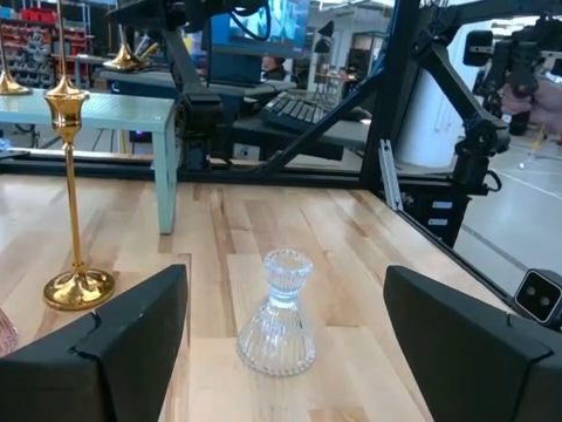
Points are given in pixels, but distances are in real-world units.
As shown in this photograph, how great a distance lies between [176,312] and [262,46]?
3.585 ft

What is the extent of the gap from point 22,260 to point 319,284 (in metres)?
0.330

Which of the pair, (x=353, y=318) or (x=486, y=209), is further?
(x=486, y=209)

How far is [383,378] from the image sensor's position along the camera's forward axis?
1.041ft

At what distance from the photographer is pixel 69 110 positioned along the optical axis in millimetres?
291

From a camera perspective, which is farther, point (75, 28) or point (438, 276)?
point (75, 28)

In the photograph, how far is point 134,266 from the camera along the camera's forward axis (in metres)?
0.416

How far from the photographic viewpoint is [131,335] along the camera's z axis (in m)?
0.067

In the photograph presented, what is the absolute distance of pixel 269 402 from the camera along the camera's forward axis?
10.93 inches

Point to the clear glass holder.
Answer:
(278, 314)

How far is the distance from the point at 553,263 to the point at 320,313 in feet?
8.395

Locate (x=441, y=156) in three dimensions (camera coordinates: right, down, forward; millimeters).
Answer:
(1476, -500, 3600)

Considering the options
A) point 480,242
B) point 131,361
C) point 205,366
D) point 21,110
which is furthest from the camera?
point 480,242

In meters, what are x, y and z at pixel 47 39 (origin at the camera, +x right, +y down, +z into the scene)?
(-2.059, -1.513, 3.184)

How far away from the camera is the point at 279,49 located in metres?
1.102

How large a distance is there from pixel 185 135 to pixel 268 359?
46.6 cm

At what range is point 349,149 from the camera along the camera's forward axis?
0.901 m

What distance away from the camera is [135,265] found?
1.373ft
